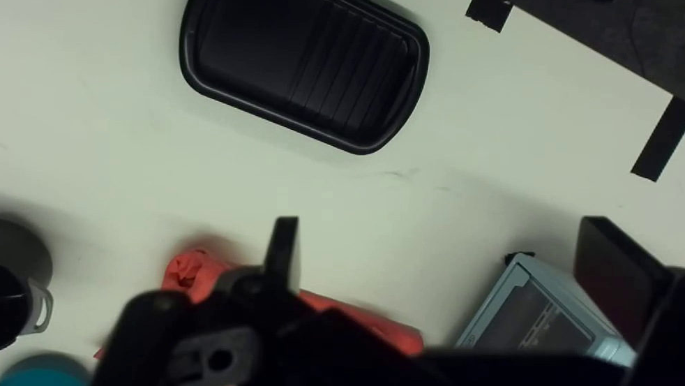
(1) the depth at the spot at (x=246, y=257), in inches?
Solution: That's 24.3 inches.
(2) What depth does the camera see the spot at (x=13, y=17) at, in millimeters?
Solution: 469 millimeters, roughly.
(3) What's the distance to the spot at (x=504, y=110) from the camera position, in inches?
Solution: 24.4 inches, roughly.
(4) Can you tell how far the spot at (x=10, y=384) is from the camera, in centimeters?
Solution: I'd estimate 60.2 centimeters.
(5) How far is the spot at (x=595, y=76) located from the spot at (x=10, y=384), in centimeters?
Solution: Around 79.0 centimeters.
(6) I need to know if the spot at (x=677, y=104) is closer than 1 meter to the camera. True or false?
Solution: true
